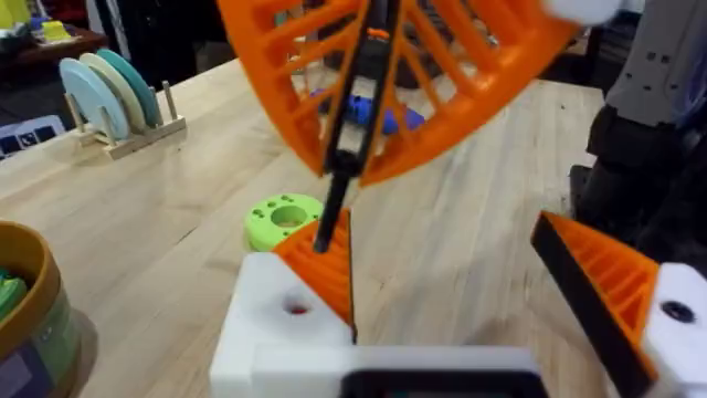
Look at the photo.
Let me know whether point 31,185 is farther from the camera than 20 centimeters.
yep
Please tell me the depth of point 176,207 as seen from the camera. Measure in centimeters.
Looks like 46.0 centimeters.
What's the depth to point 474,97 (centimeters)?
It's roughly 10.4 centimeters from the lens.
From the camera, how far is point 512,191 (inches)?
20.2 inches or so.
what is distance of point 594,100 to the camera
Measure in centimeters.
It's 79.0 centimeters away.
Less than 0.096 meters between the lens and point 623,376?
nope
